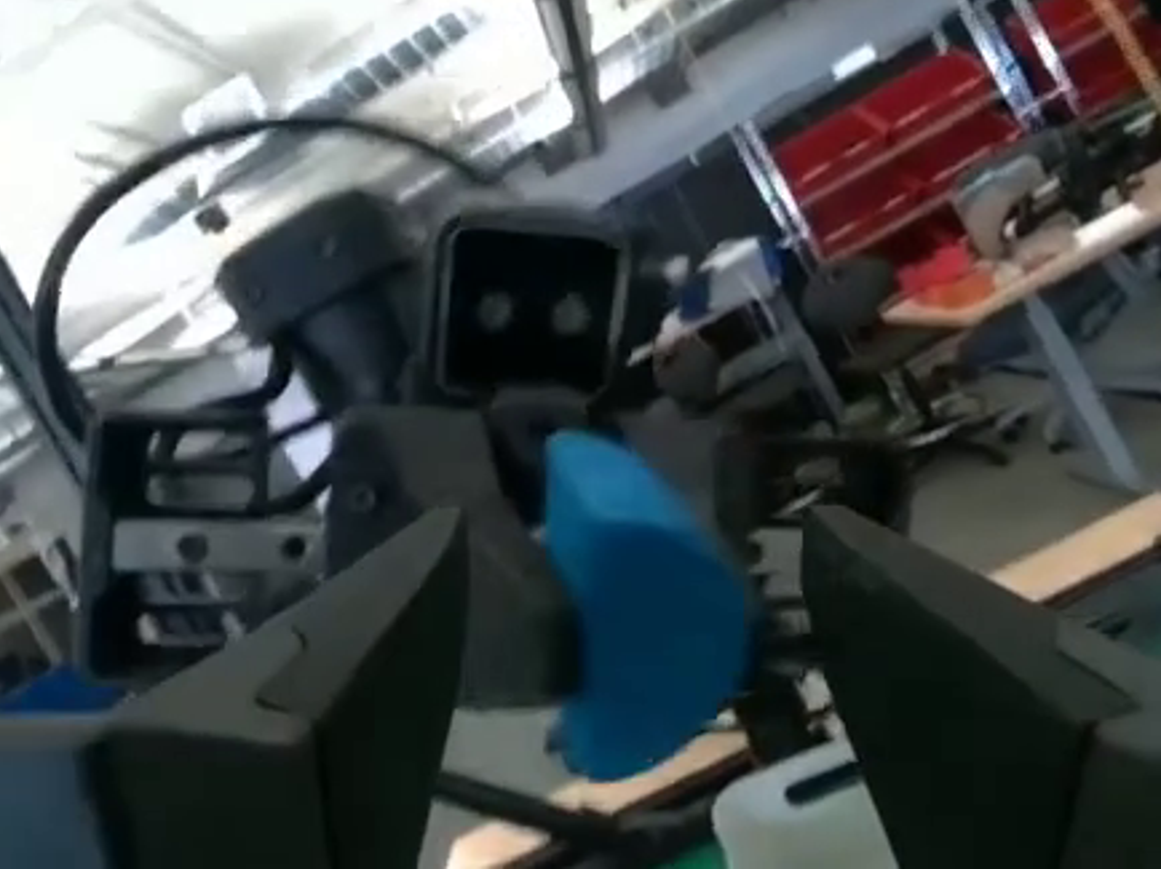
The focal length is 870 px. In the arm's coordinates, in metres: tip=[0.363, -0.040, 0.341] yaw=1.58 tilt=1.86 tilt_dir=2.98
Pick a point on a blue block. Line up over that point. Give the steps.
Blue block: at (632, 586)
Where the gripper would land: (638, 549)
Offset right in the image: about -0.003 m
Offset up in the image: about 0.000 m
Image right, in the arm's axes = (cos(yaw), sin(yaw)) = (cos(1.58), sin(1.58)) = (-0.009, 1.000)
Image up, in the arm's axes = (-sin(yaw), cos(yaw)) = (-1.000, -0.009)
Move = offset right * image right + offset up * image up = -0.003 * (-0.009, 1.000) + 0.000 * (-1.000, -0.009) = (0.000, -0.003) m
Target = tip + move = (0.363, -0.040) + (0.000, -0.003) = (0.363, -0.043) m
Distance to move = sqrt(0.000^2 + (-0.003)^2) = 0.003 m
Lined up before moving (within 0.02 m)? 0.003 < 0.02, so yes
